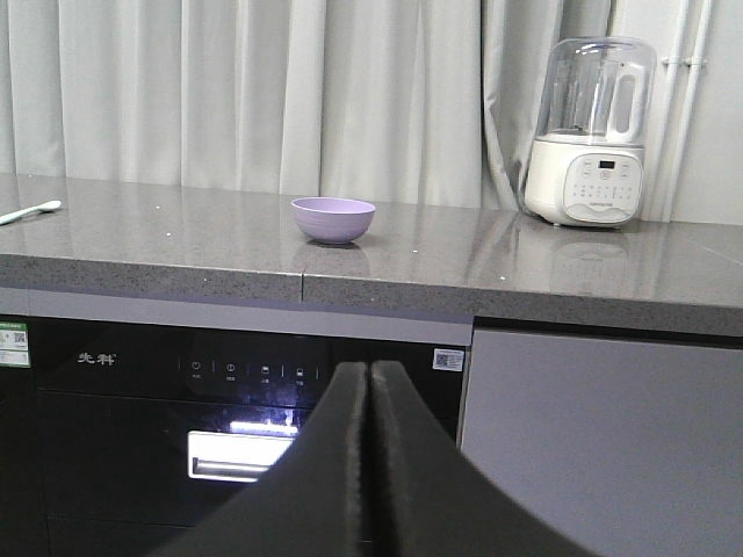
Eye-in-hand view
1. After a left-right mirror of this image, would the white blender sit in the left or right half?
Left.
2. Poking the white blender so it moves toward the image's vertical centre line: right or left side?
Right.
